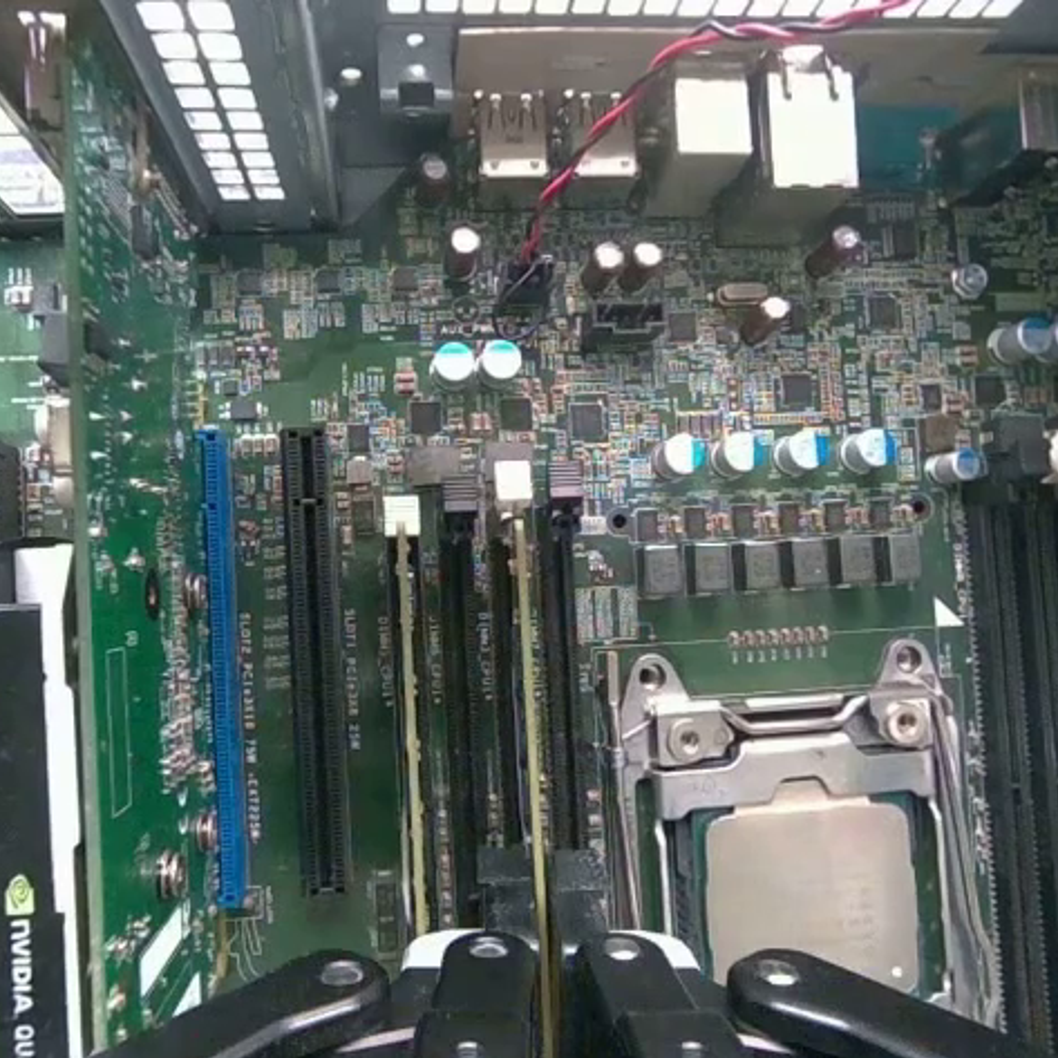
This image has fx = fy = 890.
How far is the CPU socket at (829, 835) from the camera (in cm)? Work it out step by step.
Real size: about 7.6 cm
Edge pixels: (619, 847), (972, 828)
Apparent size = sqrt((972 - 619)^2 + (847 - 828)^2) = 354 px
Depth = focal length * real size / apparent size = 890 * 7.6 / 354 = 19.1 cm
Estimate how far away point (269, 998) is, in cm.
9.2
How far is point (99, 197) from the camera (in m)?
0.12
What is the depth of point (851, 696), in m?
0.18
